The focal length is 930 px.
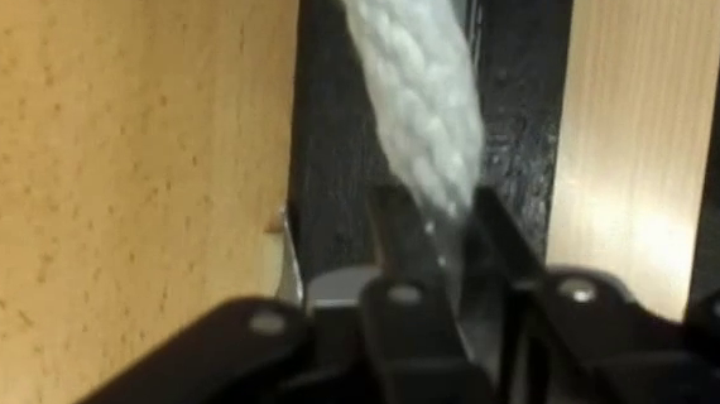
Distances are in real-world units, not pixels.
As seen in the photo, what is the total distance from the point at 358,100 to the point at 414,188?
0.069 meters

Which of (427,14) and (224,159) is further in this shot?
(224,159)

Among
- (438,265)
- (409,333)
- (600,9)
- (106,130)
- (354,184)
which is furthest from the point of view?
(600,9)

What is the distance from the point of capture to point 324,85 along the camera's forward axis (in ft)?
0.723

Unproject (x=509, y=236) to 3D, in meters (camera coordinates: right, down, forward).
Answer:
(0.023, 0.005, 0.145)

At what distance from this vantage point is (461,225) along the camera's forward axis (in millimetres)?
155

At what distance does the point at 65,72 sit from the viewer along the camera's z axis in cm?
25.4

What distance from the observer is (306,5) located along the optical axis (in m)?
0.221

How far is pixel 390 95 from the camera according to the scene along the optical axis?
15.3 centimetres

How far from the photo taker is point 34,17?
250mm

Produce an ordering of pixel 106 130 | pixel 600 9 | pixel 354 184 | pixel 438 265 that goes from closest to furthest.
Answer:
pixel 438 265 → pixel 354 184 → pixel 106 130 → pixel 600 9

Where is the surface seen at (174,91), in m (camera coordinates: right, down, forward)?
(-0.053, -0.032, 0.264)

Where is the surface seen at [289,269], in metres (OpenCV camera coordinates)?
(-0.018, 0.017, 0.235)

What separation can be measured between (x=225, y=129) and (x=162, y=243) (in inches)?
1.50

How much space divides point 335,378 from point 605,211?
8.39 inches

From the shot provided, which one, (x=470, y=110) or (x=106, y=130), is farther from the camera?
(x=106, y=130)

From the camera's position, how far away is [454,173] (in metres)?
0.154

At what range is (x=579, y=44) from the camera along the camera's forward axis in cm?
29.9

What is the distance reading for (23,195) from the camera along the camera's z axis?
255 mm

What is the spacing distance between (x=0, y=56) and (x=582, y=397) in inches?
7.77

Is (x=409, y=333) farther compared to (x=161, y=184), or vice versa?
(x=161, y=184)

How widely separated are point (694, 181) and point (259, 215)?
14.8 cm

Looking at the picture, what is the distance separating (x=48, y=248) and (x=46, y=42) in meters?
0.058
